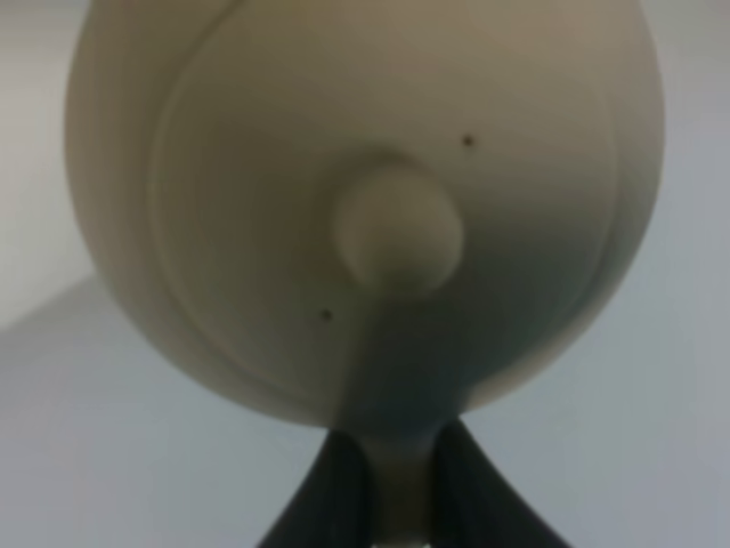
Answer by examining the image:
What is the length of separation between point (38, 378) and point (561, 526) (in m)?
0.309

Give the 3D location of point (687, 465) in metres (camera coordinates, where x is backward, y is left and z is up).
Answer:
(-0.356, -0.166, -0.096)

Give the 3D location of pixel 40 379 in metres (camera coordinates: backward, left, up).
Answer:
(-0.405, 0.188, -0.059)

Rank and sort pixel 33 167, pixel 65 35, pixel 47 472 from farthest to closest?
pixel 47 472 → pixel 33 167 → pixel 65 35

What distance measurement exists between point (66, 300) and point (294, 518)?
36.7 centimetres

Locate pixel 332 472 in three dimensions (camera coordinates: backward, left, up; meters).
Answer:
(-0.097, 0.004, -0.027)

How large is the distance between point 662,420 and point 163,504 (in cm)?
26.9

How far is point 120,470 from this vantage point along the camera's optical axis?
0.386 metres

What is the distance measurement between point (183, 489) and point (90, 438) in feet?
0.195

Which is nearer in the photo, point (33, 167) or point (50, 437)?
point (33, 167)

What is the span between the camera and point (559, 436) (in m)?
0.361

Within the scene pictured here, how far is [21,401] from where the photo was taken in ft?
1.311

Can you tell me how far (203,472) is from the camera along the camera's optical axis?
1.297 feet

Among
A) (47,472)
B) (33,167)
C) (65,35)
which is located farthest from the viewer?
(47,472)

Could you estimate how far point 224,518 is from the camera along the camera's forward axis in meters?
0.390

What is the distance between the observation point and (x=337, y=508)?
0.088 meters

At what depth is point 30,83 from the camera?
217 mm

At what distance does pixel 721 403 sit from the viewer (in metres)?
0.343

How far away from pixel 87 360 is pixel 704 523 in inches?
13.82

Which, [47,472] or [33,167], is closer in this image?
[33,167]

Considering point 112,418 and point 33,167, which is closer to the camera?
point 33,167

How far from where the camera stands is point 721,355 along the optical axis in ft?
1.089
